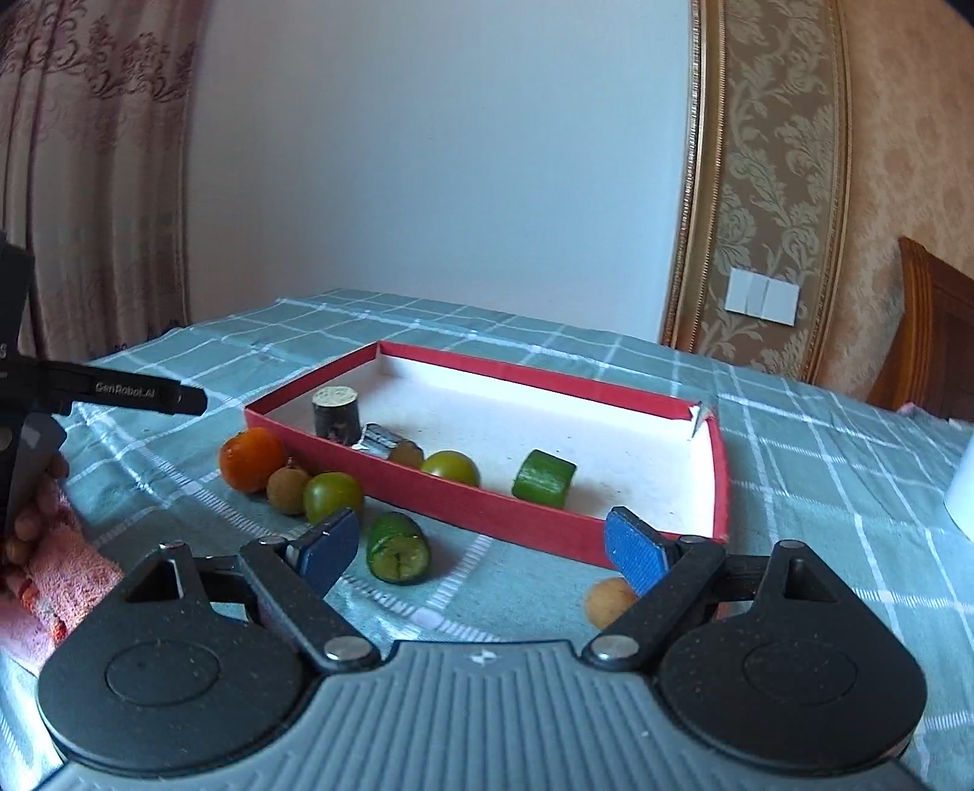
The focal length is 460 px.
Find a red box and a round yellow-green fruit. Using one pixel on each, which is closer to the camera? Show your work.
Red box: at (566, 533), depth ~ 21.8 cm
Round yellow-green fruit: at (451, 465), depth ~ 24.8 cm
Compare the depths: 21.8 < 24.8
Closer: red box
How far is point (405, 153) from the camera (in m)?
0.85
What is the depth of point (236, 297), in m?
1.03
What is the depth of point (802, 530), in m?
0.25
